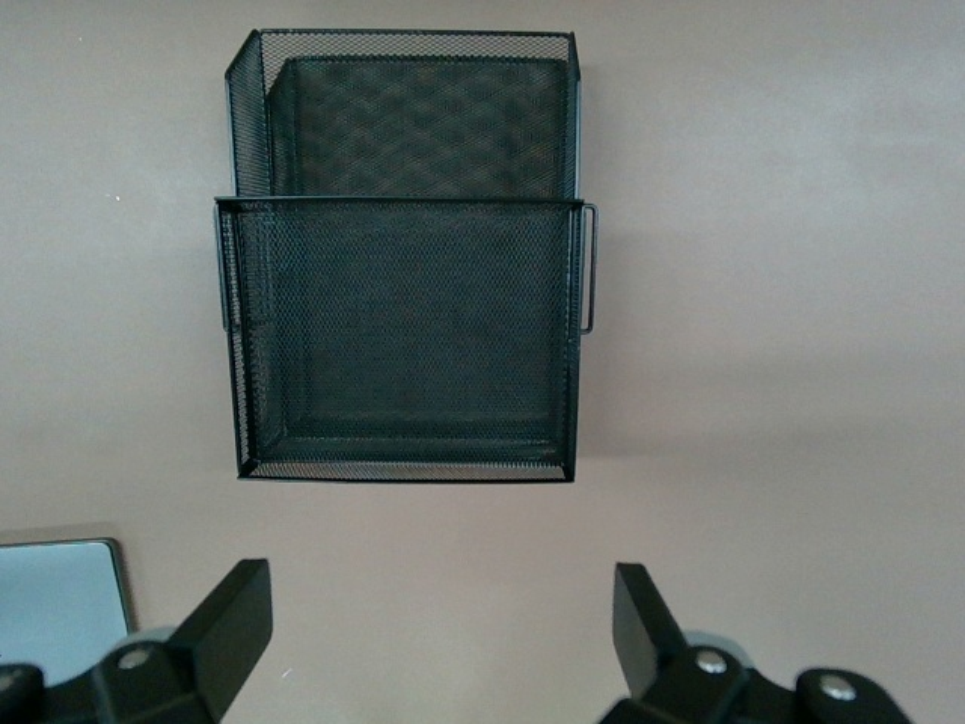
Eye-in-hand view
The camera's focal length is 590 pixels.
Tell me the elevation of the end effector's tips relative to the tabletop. approx. 15.9 in
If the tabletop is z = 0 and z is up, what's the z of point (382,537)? approx. 0.0 in
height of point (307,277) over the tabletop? approx. 0.8 in
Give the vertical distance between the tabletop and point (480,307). approx. 0.7 in
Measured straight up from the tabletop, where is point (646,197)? approx. 0.0 in
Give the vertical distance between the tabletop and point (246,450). approx. 5.5 in
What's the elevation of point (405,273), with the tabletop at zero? approx. 0.8 in
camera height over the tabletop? approx. 21.8 in
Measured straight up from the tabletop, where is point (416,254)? approx. 0.8 in
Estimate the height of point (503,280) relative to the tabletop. approx. 0.7 in
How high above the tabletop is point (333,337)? approx. 0.7 in
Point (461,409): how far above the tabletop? approx. 0.6 in
